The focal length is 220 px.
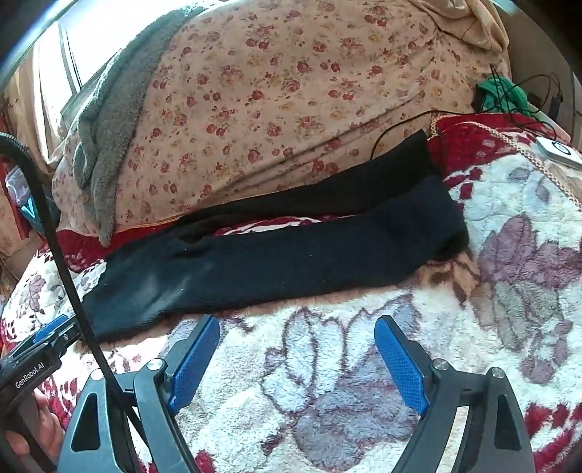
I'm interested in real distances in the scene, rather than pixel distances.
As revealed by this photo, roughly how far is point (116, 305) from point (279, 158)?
36.2 centimetres

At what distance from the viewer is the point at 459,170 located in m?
0.237

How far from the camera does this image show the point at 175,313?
0.713ft

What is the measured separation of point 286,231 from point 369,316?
149 millimetres

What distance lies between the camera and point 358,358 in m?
0.155

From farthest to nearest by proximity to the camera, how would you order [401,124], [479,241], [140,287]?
[401,124], [140,287], [479,241]

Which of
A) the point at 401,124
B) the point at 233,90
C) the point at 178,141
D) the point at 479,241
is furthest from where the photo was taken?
the point at 178,141

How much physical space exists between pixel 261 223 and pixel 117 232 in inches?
18.55

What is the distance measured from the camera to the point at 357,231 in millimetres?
252

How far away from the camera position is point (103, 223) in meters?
0.451

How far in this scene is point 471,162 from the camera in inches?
8.64

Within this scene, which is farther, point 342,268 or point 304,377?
point 342,268

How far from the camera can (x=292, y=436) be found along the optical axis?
121 millimetres

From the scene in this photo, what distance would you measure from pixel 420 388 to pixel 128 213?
655 mm

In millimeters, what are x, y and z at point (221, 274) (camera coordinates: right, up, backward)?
(-80, -18, -242)

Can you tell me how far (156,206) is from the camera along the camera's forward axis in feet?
1.477

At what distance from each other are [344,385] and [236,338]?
102 mm

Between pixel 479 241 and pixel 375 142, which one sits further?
pixel 375 142

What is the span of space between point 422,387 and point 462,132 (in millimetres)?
377

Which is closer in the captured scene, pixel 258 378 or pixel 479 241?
pixel 258 378

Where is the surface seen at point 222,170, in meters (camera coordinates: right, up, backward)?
(-0.139, 0.173, -0.403)

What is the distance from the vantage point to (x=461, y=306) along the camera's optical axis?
167 millimetres

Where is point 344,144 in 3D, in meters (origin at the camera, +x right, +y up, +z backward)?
(0.091, 0.202, -0.358)
